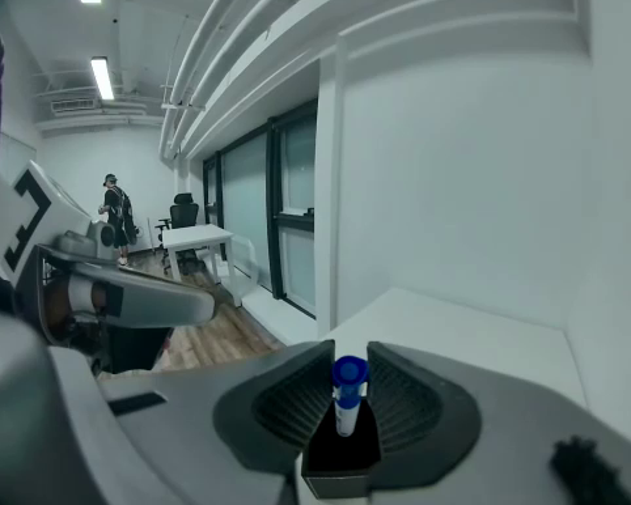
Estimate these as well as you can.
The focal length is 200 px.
Question: Find a blue cap and give the pixel.
Answer: (x=347, y=376)

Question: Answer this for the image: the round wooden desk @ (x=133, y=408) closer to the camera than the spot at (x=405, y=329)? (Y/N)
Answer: not found

Question: how far away is the desk @ (x=200, y=237) from the camera in this shot
A rough figure will do. Don't use digits.
Answer: one hundred seventy-two centimetres

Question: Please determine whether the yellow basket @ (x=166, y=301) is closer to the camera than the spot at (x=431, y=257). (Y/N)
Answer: can't see any yellow basket

Question: Find the depth of the spot at (x=253, y=236). A rough figure will do. Don't use digits.
Answer: two hundred thirty-three centimetres

